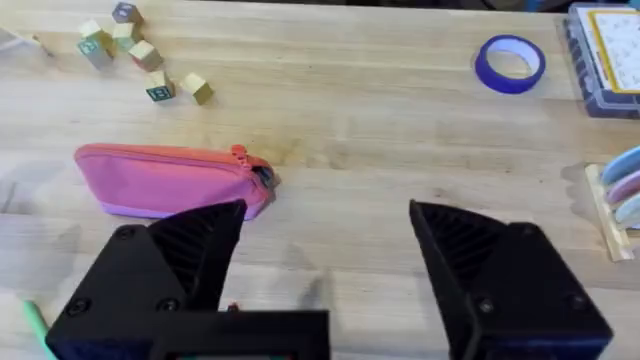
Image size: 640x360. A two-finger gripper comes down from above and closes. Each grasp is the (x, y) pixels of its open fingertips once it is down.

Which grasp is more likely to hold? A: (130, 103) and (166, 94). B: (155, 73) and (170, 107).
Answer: B

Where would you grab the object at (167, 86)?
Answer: [[144, 106], [176, 74]]

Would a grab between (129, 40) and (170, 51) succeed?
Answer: No

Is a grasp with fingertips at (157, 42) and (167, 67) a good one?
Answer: No

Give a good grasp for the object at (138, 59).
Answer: [[139, 75], [163, 49]]

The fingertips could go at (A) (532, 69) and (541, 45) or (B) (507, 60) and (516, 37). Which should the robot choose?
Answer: B

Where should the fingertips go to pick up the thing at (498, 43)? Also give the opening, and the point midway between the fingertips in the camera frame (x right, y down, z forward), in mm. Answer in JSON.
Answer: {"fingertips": [[472, 50], [492, 60]], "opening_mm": 35, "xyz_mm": [249, -187, 575]}

